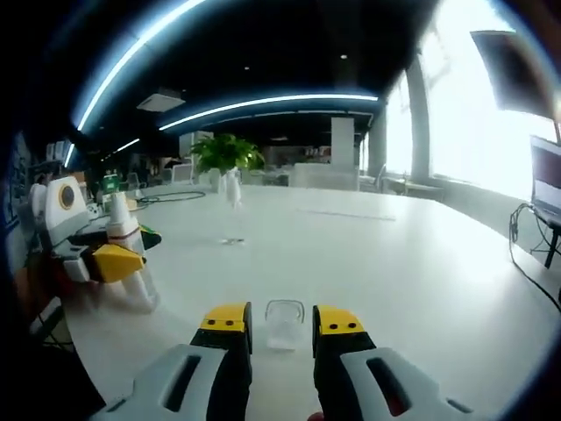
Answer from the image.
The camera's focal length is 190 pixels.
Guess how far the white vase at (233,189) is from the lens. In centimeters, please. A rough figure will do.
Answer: ~29 cm.
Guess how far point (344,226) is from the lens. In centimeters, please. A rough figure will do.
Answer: ~42 cm.
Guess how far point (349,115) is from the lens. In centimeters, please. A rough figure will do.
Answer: ~430 cm.
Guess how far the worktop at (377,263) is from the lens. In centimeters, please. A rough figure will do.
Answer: ~25 cm.
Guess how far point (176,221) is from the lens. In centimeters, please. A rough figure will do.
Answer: ~43 cm.
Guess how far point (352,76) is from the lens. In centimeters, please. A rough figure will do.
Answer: ~257 cm.
